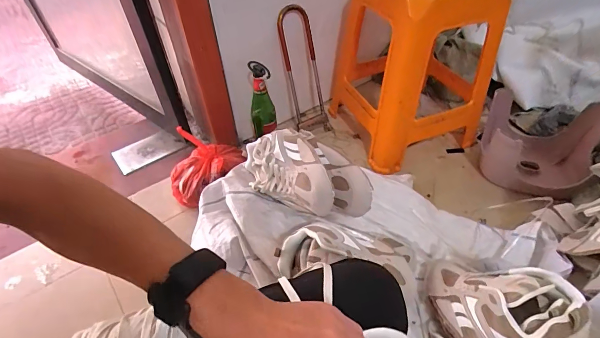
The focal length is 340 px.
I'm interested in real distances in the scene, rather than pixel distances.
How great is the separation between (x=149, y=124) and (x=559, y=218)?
117.1 cm

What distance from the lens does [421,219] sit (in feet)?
2.57

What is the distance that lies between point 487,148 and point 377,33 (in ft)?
1.56

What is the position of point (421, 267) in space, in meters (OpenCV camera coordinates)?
(0.265, 0.214, 0.721)

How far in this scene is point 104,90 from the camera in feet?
3.94

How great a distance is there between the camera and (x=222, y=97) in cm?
105.7

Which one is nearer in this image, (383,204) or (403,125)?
(383,204)

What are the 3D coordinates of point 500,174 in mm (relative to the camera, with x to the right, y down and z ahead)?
(580, 16, 959)

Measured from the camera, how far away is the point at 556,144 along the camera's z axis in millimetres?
986

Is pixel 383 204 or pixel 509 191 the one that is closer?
pixel 383 204

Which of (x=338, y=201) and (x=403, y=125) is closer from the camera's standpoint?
(x=338, y=201)

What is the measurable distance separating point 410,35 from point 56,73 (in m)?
1.34

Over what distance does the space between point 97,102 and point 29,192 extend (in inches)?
45.64

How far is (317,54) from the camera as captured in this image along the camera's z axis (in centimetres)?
124.9

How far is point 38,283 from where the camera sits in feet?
2.49

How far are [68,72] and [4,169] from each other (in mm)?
1327

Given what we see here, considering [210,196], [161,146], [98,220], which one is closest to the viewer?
[98,220]

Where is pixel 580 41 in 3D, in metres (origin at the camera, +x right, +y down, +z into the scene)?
(0.913, -0.414, 1.082)

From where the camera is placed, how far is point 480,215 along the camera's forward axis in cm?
89.9

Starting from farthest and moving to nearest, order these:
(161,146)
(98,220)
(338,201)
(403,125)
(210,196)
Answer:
1. (161,146)
2. (403,125)
3. (210,196)
4. (338,201)
5. (98,220)

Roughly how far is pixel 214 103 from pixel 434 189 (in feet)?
2.41

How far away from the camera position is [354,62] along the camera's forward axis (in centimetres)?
118.2

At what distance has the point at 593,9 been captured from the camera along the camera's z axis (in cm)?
108.9
